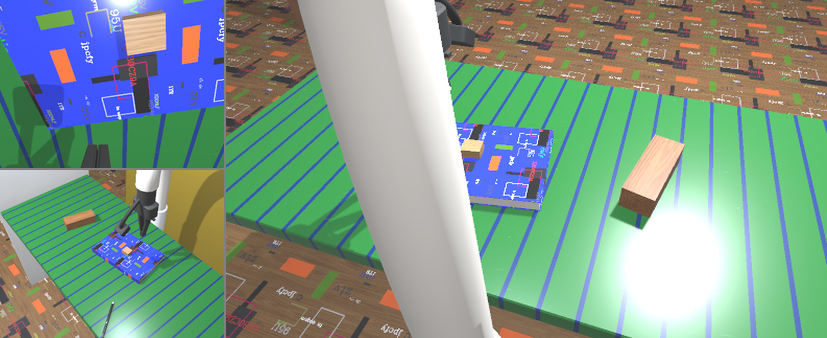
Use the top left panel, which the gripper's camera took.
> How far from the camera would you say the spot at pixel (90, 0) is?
15.6 cm
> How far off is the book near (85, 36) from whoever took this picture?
16.9 cm
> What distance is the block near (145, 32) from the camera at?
15.0 cm
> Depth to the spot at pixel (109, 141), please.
25.4 cm
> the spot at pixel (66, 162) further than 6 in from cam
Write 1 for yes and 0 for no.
1
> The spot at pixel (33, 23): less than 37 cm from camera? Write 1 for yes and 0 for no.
1
